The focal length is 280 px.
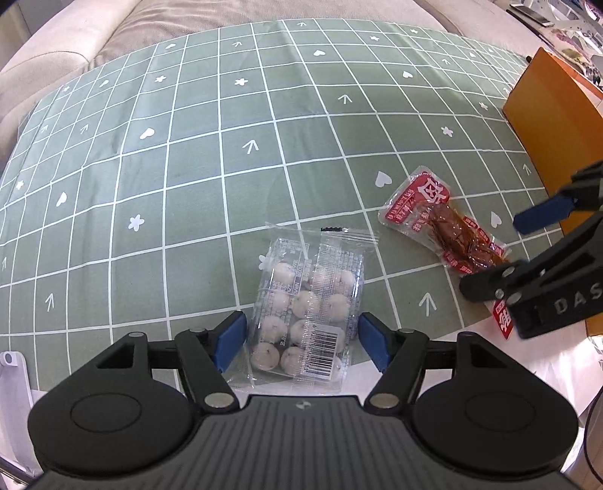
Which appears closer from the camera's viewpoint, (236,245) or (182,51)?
(236,245)

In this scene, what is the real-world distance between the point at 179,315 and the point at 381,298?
0.421 ft

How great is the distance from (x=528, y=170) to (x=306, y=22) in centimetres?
35.6

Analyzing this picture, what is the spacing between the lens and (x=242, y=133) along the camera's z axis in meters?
0.22

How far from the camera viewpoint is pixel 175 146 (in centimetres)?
21.1

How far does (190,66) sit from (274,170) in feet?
0.66

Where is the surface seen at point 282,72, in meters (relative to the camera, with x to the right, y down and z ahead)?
(-0.021, -0.190, 0.253)

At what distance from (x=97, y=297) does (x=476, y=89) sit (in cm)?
46.9

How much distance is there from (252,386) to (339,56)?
342mm

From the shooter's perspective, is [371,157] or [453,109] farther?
[453,109]

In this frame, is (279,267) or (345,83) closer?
(279,267)

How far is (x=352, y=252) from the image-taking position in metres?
0.16

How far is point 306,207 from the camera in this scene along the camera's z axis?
0.19 metres

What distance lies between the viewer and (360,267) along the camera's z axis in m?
0.16

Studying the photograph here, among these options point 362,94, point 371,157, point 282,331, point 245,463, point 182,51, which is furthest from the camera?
point 182,51

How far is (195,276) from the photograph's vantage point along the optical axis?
17.2 cm

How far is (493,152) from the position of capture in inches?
9.00

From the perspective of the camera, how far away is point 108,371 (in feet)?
0.20

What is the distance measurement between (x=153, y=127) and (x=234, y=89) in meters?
0.09

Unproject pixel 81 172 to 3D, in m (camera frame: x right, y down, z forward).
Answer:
(-0.214, -0.076, 0.201)

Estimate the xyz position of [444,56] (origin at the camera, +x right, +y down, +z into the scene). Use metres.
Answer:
(0.211, -0.290, 0.302)

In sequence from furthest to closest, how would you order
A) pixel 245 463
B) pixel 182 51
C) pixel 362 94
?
pixel 182 51 → pixel 362 94 → pixel 245 463

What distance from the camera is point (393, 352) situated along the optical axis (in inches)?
3.85
